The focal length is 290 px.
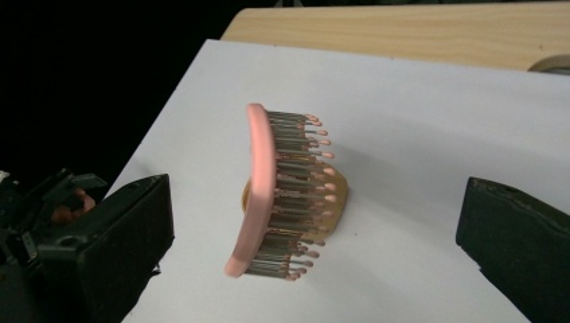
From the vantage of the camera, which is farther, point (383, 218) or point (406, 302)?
point (383, 218)

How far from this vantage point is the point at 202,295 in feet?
1.129

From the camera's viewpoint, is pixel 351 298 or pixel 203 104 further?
pixel 203 104

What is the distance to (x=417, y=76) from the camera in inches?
12.02

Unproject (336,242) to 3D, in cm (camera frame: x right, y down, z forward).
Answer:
(5.1, 7.8, 28.3)

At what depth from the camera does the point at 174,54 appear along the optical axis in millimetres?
1163

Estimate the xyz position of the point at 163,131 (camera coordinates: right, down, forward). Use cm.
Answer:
(-22.0, -5.7, 53.0)

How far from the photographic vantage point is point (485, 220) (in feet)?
0.259

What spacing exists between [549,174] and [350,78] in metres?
0.210

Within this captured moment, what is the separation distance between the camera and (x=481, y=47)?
0.979 ft

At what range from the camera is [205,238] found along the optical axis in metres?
0.377

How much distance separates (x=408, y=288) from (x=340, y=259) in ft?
0.204

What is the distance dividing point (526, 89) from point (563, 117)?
1.43 inches

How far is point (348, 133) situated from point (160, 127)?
374 millimetres

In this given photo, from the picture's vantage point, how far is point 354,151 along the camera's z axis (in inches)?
12.23

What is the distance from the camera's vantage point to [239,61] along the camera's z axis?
0.488m

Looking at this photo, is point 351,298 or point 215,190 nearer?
point 351,298
